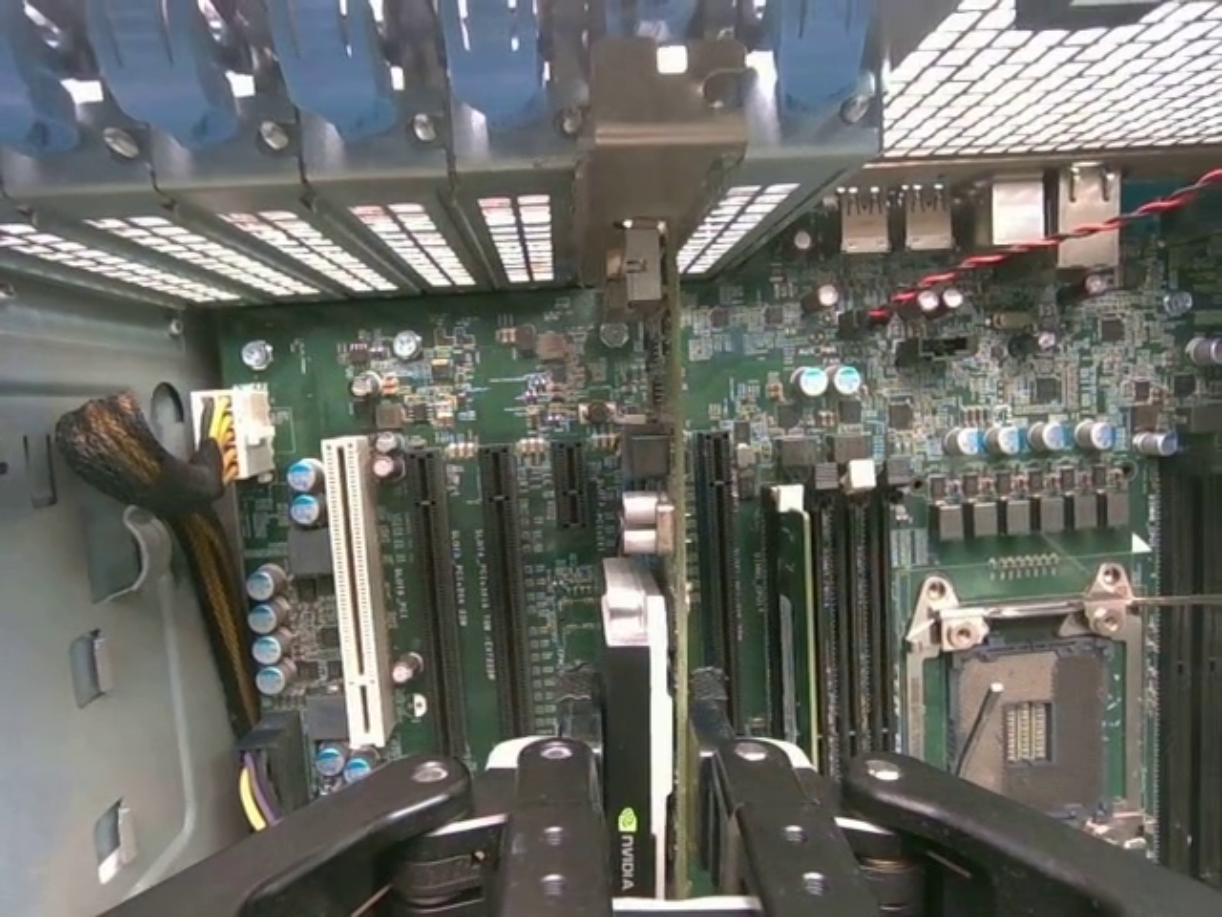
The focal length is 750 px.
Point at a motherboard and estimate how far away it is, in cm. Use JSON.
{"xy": [927, 478], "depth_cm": 22.5}
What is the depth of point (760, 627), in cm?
22.4
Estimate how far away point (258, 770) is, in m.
0.194
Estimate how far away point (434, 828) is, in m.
0.088
